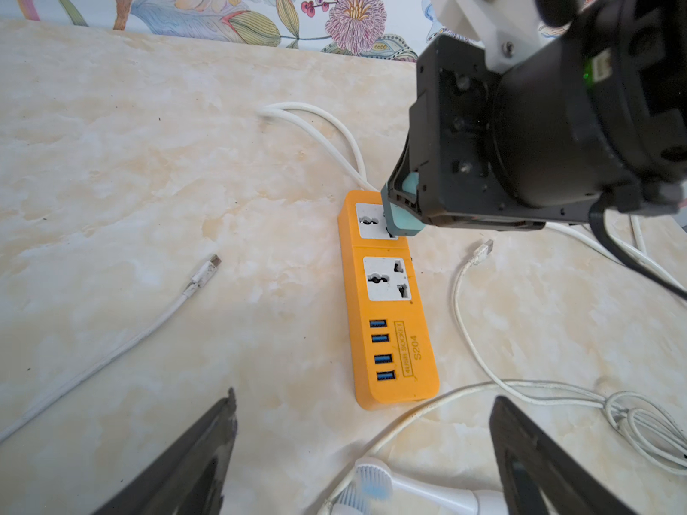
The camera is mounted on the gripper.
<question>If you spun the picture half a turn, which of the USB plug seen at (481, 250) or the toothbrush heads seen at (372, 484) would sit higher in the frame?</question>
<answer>the toothbrush heads</answer>
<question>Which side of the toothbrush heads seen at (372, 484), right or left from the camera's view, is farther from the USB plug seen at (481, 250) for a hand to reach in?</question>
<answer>left</answer>
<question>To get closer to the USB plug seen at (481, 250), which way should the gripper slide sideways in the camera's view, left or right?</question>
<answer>right</answer>
